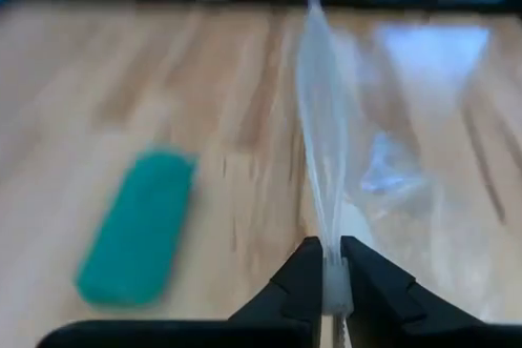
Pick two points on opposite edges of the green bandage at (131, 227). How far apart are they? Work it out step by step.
Physical span ≈ 4.9 cm
Opposite edges: (103, 219), (179, 240)
Span in pixels = √((179 - 103)² + (240 - 219)²) = 79 px
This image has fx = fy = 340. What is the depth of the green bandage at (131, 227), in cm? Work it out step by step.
Distance = focal length · physical span / span in pixels = 340 · 4.9 / 79 = 21.1 cm
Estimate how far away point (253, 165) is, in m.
0.278
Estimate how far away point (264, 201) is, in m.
0.253
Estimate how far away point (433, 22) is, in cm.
47.7
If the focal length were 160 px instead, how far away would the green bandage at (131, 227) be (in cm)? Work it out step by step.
Distance = focal length · physical span / span in pixels = 160 · 4.9 / 79 = 9.9 cm
